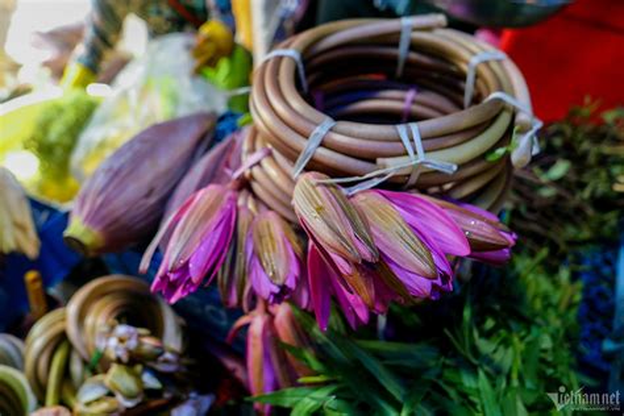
Prompt: Could you tell me how long the pink lotus flower @ [336, 232] is in the real world (cm)? Leave out the unit.
Response: 11.4

Prompt: I'd like the real length of the bundle of lotus stems @ [387, 102], please. I need it in cm. Leave out the unit.
Response: 27.1

Prompt: How long is the lotus flower cluster @ [336, 252] physically (cm)? Leave out the unit.
Response: 30.6

